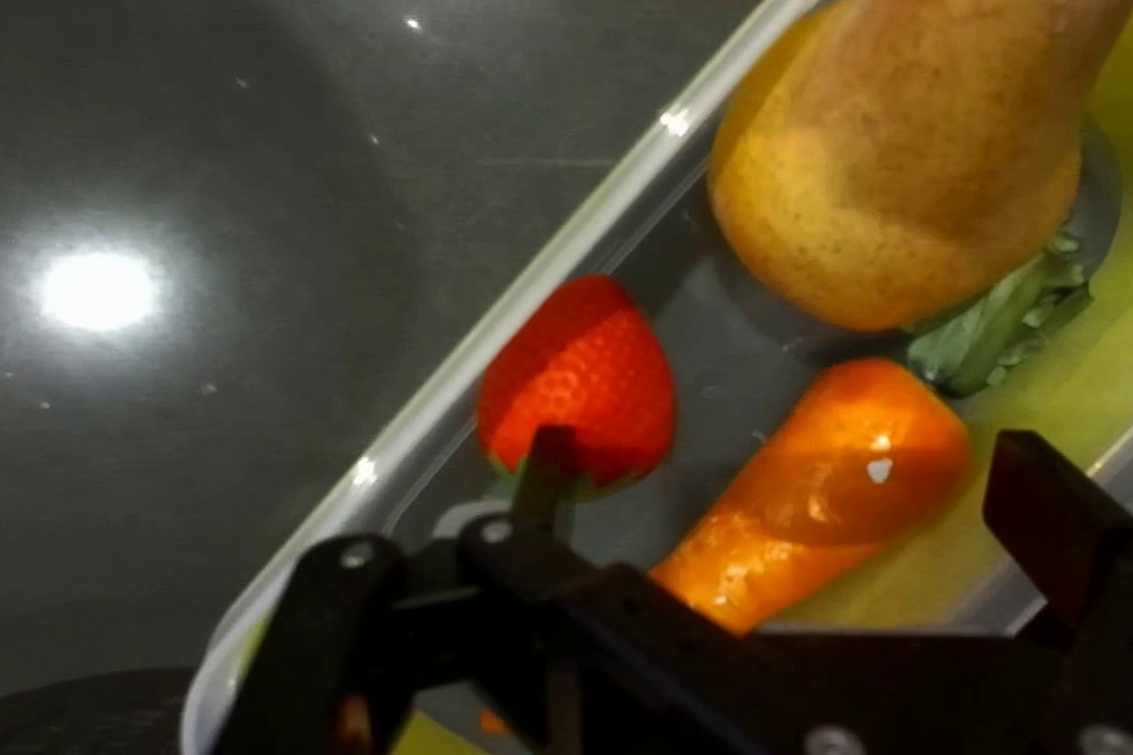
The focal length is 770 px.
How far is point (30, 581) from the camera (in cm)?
19.9
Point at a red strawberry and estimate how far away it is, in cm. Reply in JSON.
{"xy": [591, 368], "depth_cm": 15.9}
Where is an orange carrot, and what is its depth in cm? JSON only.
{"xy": [853, 462], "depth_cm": 17.1}
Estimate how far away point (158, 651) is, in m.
0.206
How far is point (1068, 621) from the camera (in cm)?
13.4
